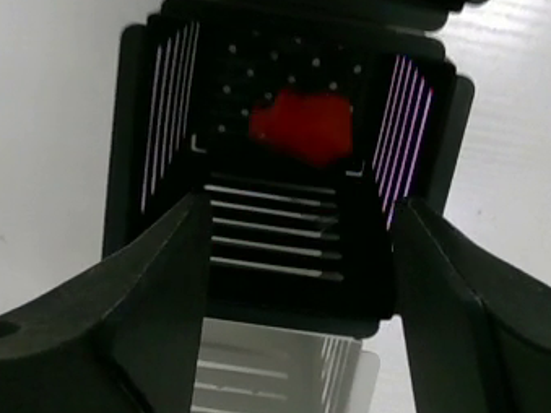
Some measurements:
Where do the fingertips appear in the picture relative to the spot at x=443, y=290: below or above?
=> Above.
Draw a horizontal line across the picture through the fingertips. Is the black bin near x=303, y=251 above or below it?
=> Below.
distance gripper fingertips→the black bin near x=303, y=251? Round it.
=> About 6 cm.
